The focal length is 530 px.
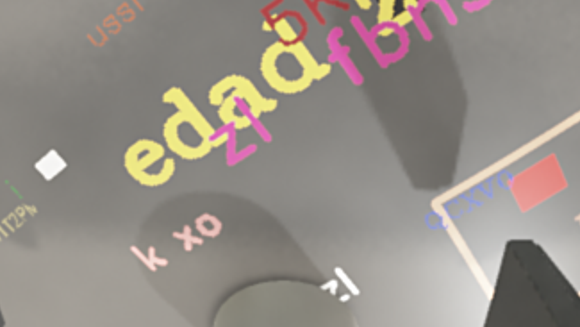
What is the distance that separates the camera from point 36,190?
0.383ft

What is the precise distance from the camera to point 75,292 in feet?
0.43

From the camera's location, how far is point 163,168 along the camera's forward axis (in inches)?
4.45

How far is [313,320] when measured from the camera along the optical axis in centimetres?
11.6

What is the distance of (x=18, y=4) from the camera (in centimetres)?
9.6

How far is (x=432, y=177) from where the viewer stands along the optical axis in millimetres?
112

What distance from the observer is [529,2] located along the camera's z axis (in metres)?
0.09

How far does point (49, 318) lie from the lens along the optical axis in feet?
0.45
